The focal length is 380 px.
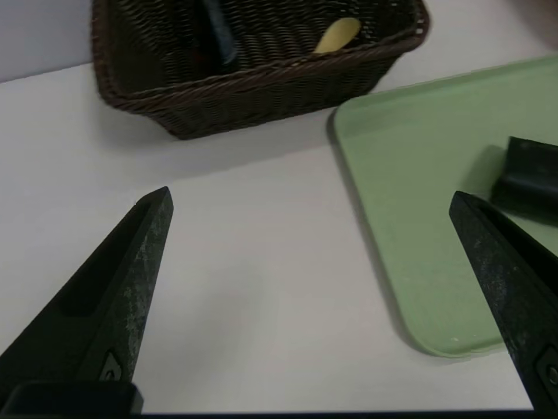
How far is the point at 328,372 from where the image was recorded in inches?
11.51

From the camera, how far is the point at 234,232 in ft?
1.17

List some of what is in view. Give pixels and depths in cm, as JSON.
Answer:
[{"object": "dark tube", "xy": [218, 35], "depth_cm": 35.6}, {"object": "green tray", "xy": [425, 174], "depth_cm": 36.3}, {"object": "yellow spoon", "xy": [338, 35], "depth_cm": 43.2}]

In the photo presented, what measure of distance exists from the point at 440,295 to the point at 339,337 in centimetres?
9.1

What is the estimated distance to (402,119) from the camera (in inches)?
15.61

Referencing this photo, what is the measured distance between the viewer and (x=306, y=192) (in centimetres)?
36.9

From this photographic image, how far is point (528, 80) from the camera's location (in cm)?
40.3

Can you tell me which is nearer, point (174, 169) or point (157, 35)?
point (174, 169)

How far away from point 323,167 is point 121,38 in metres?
0.24

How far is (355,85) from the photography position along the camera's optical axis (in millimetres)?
378

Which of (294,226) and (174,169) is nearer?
(294,226)

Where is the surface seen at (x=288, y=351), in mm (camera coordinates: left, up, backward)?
(-8, -115, -303)

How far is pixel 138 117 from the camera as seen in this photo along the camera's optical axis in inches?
17.23

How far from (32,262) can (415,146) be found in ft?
1.30

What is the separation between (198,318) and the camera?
12.67 inches

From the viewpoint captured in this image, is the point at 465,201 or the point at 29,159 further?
the point at 29,159

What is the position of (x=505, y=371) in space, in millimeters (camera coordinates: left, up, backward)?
(-173, -123, -279)

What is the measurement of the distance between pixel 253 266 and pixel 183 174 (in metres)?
0.13
